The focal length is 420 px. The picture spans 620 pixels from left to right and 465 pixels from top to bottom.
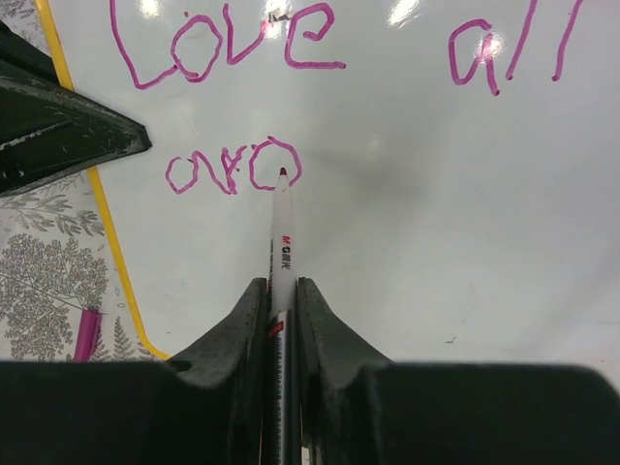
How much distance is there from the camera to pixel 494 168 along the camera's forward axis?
0.647ft

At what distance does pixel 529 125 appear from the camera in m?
0.185

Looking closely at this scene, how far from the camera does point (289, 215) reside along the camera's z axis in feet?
0.539

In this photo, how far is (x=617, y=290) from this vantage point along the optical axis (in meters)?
0.234

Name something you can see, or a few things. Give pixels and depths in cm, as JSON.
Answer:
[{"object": "white marker", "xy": [284, 242], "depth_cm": 15.1}]

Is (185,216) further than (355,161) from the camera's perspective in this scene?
Yes

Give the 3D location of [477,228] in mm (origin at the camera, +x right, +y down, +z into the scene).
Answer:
(84, -2, 217)

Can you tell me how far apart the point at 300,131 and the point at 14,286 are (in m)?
0.307

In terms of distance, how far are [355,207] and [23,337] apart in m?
0.304

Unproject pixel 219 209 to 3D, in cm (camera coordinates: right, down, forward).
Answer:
(-4.9, -1.2, 22.3)

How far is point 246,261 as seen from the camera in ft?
0.795

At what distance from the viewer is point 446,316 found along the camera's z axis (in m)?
0.254

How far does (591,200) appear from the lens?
204 millimetres

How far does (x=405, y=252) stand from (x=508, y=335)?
92mm

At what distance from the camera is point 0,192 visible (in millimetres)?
198

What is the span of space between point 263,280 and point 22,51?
16.4 cm

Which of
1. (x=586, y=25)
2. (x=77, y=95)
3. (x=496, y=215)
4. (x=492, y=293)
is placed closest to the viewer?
(x=586, y=25)
